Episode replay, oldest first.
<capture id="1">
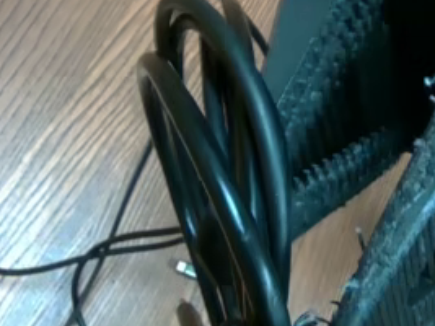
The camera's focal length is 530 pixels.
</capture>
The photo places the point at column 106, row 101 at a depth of four hundred seventy-one millimetres.
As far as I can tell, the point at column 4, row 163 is four hundred thirty-six millimetres from the camera.
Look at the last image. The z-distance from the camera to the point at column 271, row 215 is ninety-eight millimetres.
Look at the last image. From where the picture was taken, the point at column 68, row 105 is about four hundred sixty-two millimetres away.
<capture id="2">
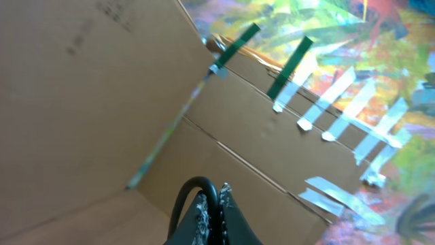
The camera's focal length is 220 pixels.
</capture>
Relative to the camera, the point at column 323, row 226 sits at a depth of nine hundred thirty millimetres.
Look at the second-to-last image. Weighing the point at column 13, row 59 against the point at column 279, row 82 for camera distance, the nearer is the point at column 279, row 82.
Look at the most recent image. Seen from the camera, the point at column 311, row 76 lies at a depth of nine hundred eighty millimetres.
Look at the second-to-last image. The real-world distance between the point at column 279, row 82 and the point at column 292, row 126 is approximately ten millimetres.
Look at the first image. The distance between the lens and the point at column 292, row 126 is one hundred twelve millimetres.
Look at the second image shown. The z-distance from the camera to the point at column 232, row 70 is one thousand fifty-five millimetres.
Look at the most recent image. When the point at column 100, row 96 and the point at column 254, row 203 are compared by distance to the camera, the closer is the point at column 100, row 96.
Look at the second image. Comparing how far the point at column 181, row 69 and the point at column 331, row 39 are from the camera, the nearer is the point at column 181, row 69.
